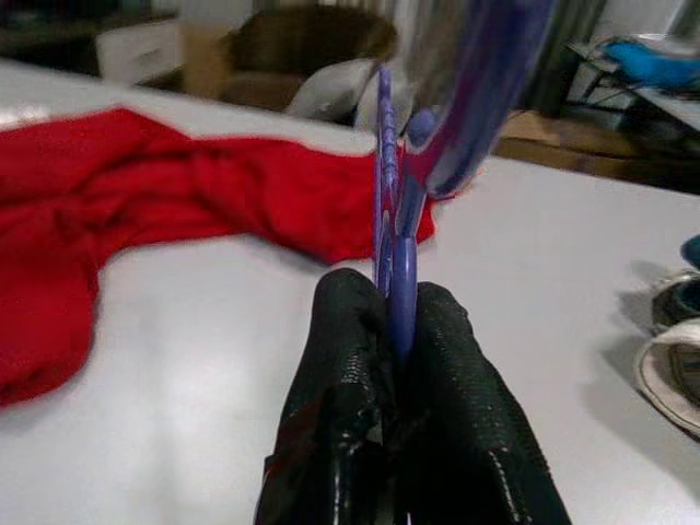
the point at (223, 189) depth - 37.2 centimeters
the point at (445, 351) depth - 6.9 centimeters
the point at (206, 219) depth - 35.7 centimeters
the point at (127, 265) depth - 31.1 centimeters
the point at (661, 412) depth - 26.1 centimeters
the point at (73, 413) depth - 21.5 centimeters
